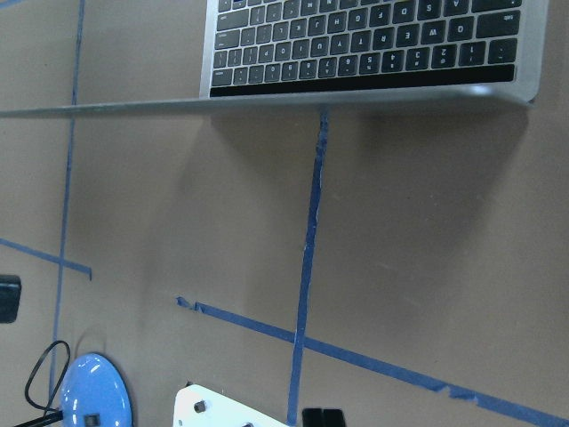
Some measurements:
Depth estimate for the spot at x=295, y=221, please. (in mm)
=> Maybe 374 millimeters.
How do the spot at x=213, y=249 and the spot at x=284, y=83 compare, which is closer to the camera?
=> The spot at x=284, y=83 sits closer.
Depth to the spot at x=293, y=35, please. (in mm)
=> Depth: 367 millimeters.
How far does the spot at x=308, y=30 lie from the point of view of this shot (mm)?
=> Roughly 360 millimeters from the viewpoint.
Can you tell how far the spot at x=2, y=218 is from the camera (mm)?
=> 685 millimeters, roughly.
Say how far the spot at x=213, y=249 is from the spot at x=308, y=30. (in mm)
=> roughly 229 millimeters
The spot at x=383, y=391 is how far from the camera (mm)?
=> The depth is 328 millimeters.
